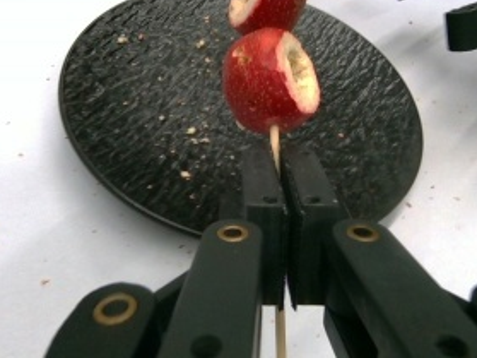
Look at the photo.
the dark round plate depth value: 19.4 cm.
the red hollowed fruit at column 270, row 89 distance to camera: 9.1 cm.
object width the red hollowed fruit at column 270, row 89: 2.3 cm.
point-to-point distance the red hollowed fruit at column 270, row 89–the dark round plate at column 158, row 139: 11.4 cm.
